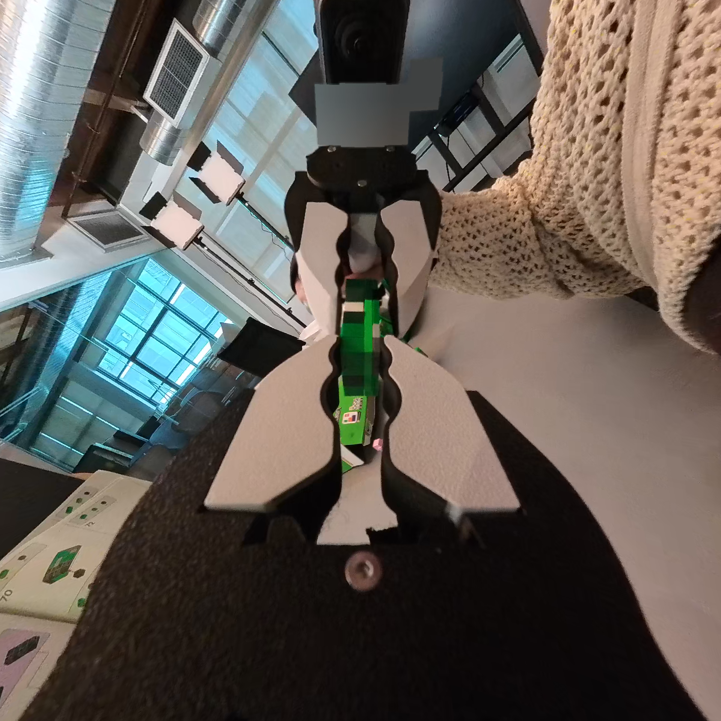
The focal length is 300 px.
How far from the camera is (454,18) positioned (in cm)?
206.7

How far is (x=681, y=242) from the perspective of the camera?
0.137 metres

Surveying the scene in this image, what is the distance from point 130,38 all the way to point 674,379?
12.752ft

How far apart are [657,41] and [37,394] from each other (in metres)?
7.309

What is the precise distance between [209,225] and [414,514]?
501.7cm

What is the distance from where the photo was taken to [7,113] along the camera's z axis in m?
1.826

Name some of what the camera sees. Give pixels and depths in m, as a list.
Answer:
- white table [546, 390]: 0.372 m
- green box [353, 421]: 0.577 m
- green lego build [359, 351]: 0.119 m

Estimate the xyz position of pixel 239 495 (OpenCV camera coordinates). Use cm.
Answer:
(-2.6, 2.9, 6.5)

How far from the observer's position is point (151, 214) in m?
1.850

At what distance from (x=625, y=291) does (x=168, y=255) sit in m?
4.980

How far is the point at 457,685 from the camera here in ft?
0.127

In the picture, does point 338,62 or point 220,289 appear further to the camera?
point 220,289

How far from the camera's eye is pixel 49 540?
1.148 feet

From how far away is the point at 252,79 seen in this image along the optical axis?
11.086 feet

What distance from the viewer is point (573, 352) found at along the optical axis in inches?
14.93

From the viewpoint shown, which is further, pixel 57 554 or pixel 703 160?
pixel 57 554

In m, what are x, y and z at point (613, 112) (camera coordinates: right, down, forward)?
(0.130, -0.128, 0.156)

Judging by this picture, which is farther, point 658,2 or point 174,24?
point 174,24
